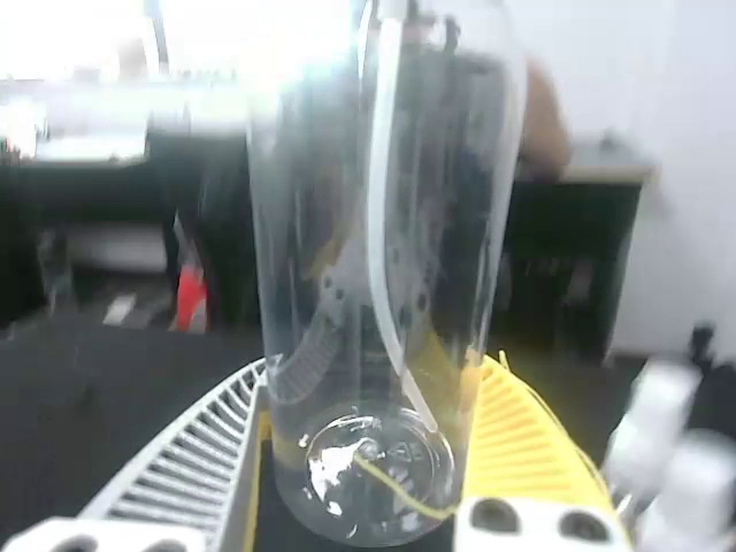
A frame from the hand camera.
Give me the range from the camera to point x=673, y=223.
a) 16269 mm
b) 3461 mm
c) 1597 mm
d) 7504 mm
c
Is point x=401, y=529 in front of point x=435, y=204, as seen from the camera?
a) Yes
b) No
b
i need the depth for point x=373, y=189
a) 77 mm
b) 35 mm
a
